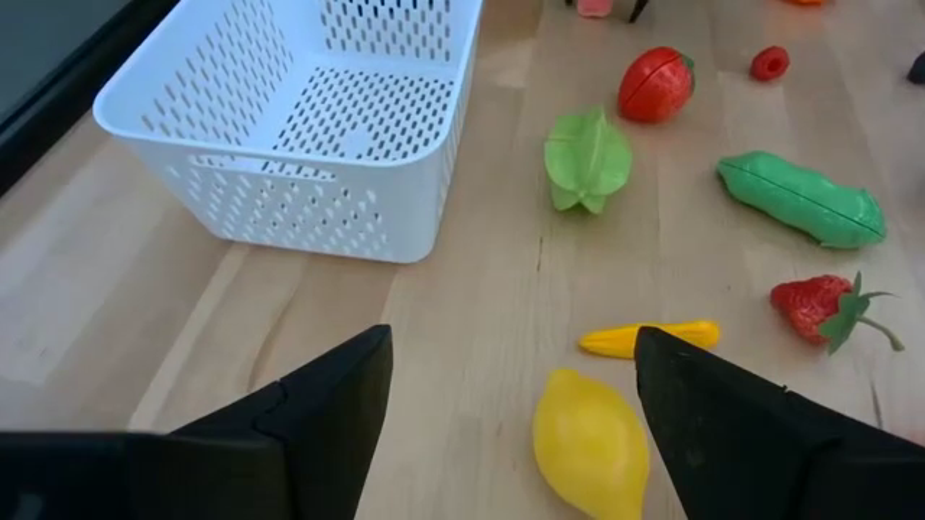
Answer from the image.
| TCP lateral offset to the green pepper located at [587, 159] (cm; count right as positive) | 5.3 |
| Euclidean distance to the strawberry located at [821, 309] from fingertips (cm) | 19.3 |
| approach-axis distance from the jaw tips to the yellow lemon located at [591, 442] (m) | 0.041 |
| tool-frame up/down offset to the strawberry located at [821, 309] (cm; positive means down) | 4.0 |
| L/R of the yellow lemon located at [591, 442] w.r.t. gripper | right |
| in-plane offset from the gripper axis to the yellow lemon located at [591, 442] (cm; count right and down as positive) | (3.5, 6.4) |
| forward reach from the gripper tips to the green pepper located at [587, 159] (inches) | 6.1 |
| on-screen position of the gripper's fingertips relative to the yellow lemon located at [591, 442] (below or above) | above |
